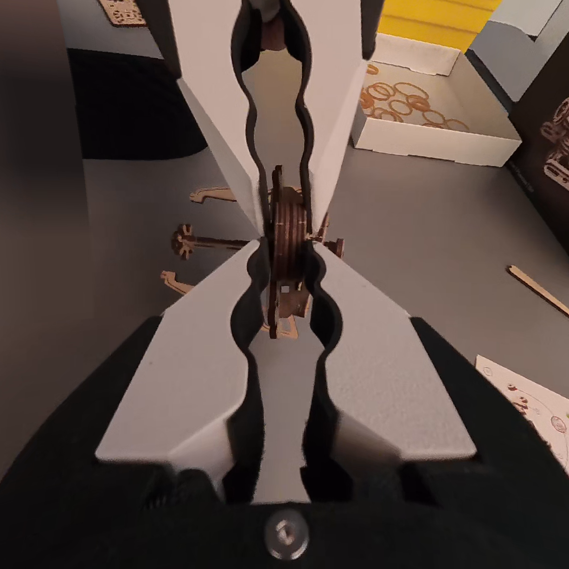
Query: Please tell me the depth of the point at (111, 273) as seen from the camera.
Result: It's about 23.5 cm away.
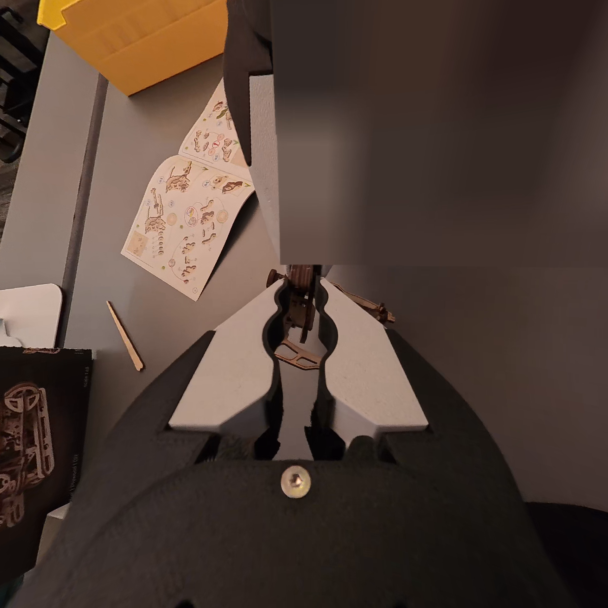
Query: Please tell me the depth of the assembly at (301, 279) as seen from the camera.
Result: It's about 14.0 cm away.
